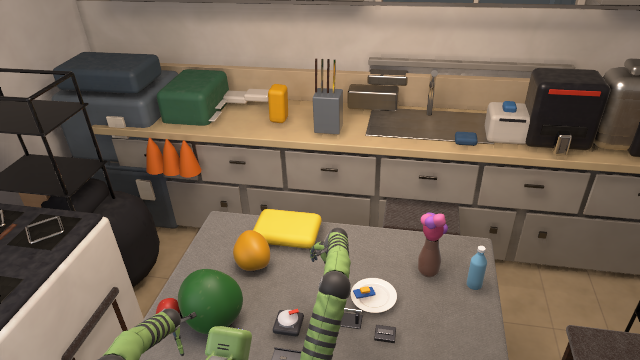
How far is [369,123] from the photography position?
3.40 metres

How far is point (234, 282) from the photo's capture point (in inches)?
84.74

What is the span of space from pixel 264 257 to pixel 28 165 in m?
1.77

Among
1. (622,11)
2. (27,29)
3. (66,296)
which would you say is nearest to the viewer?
(66,296)

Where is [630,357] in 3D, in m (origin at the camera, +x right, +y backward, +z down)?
(1.479, -2.298, 0.845)

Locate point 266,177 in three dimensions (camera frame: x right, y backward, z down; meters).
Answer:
(-0.388, -3.500, -0.018)

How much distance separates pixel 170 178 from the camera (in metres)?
3.73

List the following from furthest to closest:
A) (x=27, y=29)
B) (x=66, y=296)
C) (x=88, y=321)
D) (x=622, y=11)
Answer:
(x=27, y=29) > (x=622, y=11) > (x=88, y=321) > (x=66, y=296)

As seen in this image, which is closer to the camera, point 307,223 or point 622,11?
point 307,223

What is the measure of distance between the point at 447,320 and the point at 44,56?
340.4 centimetres

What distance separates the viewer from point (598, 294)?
3272 millimetres

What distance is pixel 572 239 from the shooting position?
3.28 m

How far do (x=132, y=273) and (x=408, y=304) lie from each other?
1.94m

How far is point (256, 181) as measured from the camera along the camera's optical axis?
11.611 feet

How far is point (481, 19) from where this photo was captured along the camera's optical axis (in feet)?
11.09

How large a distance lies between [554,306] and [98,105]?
3434 millimetres

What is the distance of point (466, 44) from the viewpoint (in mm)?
3493

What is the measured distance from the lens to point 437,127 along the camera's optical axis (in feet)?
10.90

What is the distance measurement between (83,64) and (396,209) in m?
2.44

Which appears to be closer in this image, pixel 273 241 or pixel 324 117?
pixel 273 241

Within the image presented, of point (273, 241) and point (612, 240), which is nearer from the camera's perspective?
point (273, 241)

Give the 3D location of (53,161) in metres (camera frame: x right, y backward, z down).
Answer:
(-1.461, -2.645, -0.101)

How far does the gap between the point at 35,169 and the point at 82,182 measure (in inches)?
15.65
